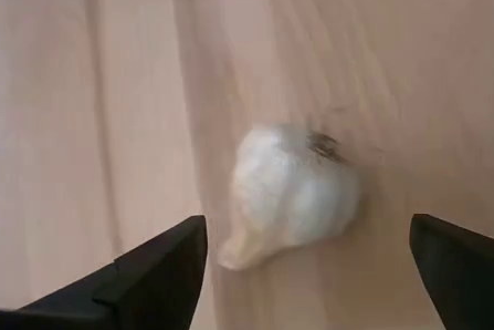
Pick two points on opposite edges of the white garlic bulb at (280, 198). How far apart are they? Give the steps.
Real span ≈ 4.9 cm
Endpoints: (229, 190), (357, 212)
Span in the image = √((357 − 229)² + (212 − 190)²) = 130 px
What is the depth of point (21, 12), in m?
0.188
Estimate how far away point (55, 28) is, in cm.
18.4
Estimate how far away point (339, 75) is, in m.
0.159
